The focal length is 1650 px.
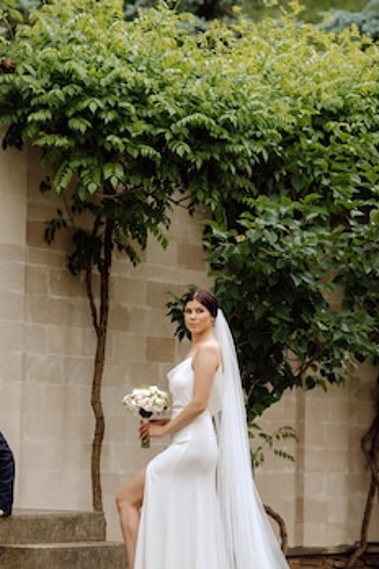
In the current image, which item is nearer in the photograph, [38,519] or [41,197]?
[38,519]

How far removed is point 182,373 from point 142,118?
219 centimetres

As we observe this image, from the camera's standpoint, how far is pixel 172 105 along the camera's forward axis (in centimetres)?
1105

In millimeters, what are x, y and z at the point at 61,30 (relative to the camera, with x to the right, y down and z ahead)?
(-871, -1725, 11222)

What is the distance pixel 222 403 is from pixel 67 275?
2351 millimetres

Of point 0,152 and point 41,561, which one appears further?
point 0,152

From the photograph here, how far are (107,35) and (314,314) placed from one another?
2376 millimetres

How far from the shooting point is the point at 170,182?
11.4 m

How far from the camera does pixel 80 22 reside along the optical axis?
1123cm

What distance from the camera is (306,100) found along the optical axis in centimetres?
1223

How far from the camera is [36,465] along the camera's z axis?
11.3 m

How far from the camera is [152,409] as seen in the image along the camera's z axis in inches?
378

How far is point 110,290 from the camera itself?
11889 mm

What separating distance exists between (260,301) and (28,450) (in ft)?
6.18

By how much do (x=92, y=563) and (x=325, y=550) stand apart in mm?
4181

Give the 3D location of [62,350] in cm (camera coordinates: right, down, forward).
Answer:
(-89, 46, 1154)

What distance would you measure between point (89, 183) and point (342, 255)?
1902 mm

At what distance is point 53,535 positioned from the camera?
968cm

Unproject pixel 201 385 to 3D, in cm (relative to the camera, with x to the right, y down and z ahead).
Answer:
(7, 58, 946)

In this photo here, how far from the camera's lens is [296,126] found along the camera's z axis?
12112 millimetres

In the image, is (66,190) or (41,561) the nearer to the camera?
(41,561)
